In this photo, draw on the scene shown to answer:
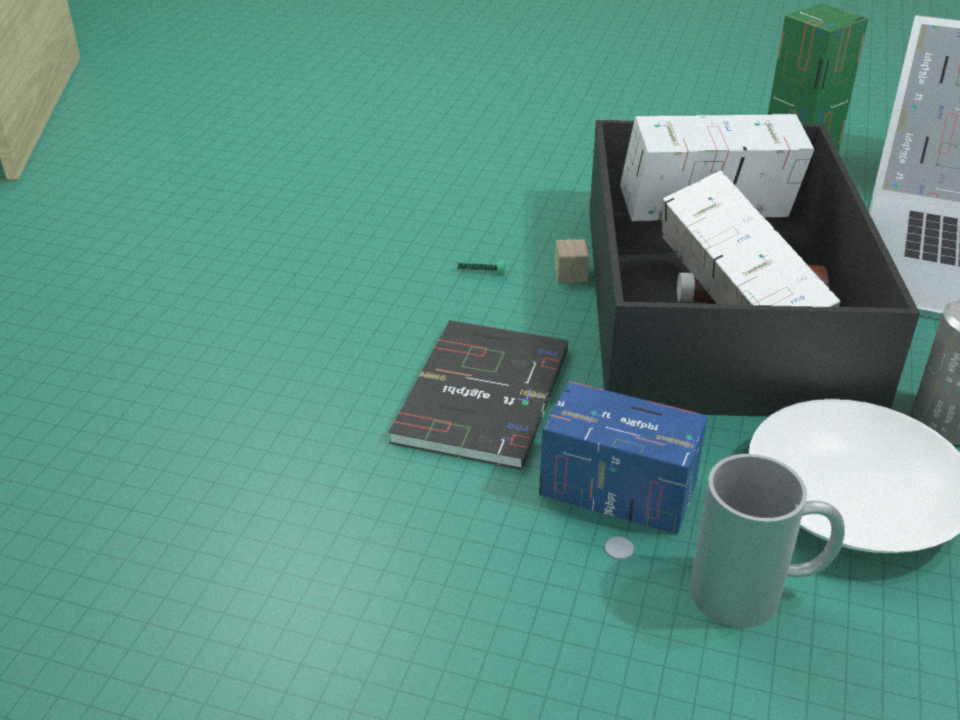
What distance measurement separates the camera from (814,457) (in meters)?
0.94

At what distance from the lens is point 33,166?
1.39 metres

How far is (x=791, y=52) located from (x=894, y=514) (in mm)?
646

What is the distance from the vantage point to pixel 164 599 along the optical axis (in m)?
0.81

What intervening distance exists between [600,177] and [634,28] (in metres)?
0.77

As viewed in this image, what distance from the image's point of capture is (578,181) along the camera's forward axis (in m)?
1.36

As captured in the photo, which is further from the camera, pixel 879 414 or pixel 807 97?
pixel 807 97

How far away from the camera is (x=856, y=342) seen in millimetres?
931

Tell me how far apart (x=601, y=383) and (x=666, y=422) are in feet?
0.55

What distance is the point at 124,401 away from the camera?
3.291 feet

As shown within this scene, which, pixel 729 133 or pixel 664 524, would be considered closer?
pixel 664 524

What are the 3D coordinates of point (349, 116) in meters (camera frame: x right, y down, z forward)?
(-0.186, -0.347, 1.512)

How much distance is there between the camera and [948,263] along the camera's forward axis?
117.6 cm

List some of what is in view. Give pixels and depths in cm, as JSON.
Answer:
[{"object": "coin", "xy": [619, 548], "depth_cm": 85.3}, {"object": "bowl", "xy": [868, 472], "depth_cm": 92.1}]

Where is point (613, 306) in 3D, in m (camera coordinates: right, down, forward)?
(0.118, -0.047, 0.941)

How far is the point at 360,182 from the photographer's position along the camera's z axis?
1.35m

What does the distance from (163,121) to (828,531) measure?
3.537ft

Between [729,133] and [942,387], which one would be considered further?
[729,133]
